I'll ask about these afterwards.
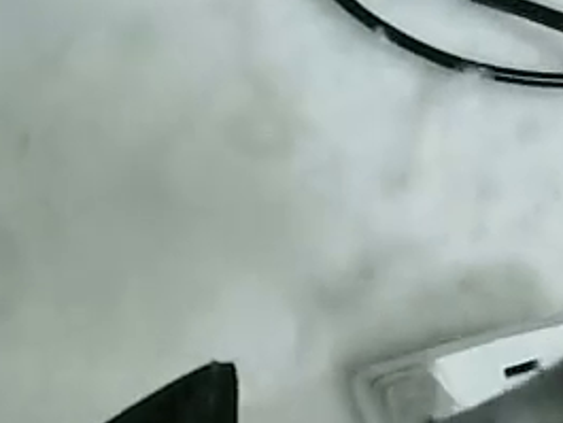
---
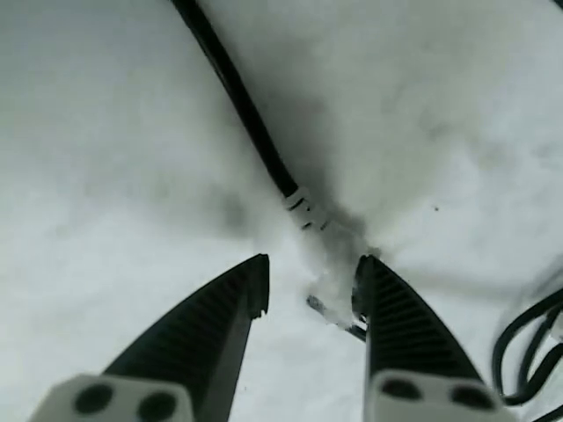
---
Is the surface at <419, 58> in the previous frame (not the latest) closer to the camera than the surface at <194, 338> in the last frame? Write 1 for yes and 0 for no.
0
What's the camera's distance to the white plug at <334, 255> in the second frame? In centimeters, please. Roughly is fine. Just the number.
14
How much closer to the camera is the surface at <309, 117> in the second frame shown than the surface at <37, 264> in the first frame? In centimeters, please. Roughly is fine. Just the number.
8
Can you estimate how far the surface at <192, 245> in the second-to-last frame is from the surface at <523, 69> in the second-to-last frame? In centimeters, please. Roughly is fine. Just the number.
9
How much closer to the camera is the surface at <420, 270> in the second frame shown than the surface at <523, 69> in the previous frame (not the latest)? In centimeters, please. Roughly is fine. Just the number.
6
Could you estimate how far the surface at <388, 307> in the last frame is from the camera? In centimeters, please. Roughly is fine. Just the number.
10
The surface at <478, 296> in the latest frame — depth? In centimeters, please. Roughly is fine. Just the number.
19
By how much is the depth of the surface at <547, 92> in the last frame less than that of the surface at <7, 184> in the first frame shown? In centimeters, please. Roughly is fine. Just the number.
6
